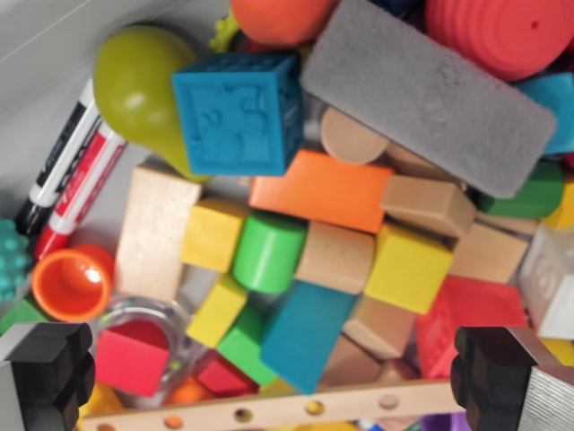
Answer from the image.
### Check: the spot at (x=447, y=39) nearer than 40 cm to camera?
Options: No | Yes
Yes

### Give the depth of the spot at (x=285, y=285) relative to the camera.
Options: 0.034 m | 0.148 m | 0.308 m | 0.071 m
0.308 m

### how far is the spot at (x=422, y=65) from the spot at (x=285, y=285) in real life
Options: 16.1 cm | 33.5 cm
16.1 cm

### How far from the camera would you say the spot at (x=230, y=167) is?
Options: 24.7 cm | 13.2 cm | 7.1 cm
24.7 cm

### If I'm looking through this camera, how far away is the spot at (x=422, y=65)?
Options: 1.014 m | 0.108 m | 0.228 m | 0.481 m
0.228 m

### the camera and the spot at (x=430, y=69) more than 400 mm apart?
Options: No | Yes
No

